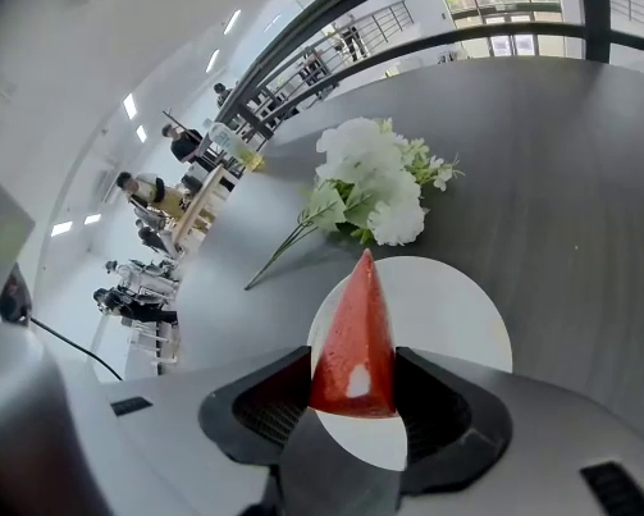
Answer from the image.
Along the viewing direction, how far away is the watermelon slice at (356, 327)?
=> About 0.086 m.
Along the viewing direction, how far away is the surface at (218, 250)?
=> About 0.481 m.
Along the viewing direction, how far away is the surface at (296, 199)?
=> About 0.319 m.
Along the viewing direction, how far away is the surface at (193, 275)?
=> About 0.554 m.
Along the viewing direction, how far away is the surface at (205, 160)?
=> About 2.059 m.
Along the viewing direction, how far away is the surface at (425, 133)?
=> About 0.193 m.
